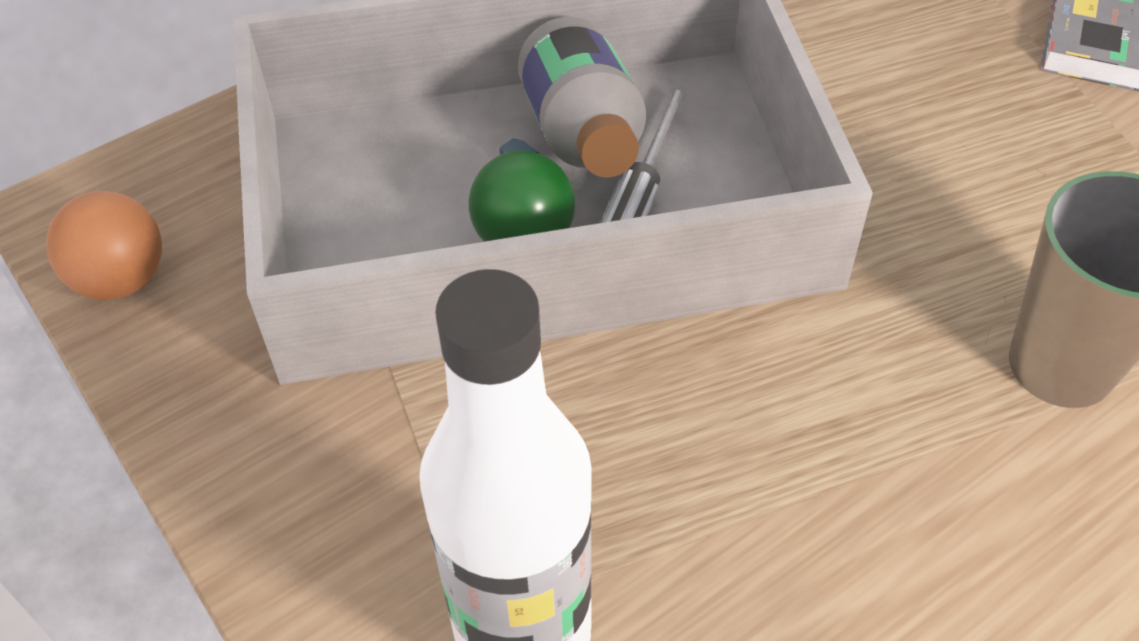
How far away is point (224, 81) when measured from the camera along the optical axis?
114.4cm

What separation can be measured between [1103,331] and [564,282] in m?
0.247

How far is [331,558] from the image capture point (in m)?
0.559

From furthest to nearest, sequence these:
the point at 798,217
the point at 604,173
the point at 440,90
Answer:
the point at 440,90 → the point at 604,173 → the point at 798,217

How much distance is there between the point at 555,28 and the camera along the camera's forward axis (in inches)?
27.11

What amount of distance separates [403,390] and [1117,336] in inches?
13.25

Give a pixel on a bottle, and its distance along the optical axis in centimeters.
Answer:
(505, 474), 39.0 centimeters

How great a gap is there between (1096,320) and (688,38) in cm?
31.2

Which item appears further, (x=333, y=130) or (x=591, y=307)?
(x=333, y=130)

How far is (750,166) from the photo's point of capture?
2.295 feet

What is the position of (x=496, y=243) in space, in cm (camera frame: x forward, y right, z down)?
(57.2, -3.4, -3.6)

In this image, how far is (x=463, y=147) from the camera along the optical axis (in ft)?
2.336

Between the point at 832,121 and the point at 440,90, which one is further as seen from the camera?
the point at 440,90

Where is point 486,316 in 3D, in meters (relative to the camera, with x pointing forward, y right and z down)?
(0.350, -0.024, -0.001)

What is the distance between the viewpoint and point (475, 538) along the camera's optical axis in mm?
407

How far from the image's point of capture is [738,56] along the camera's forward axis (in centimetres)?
74.9

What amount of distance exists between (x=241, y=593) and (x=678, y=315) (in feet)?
0.841

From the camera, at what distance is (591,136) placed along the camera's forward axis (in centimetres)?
61.6
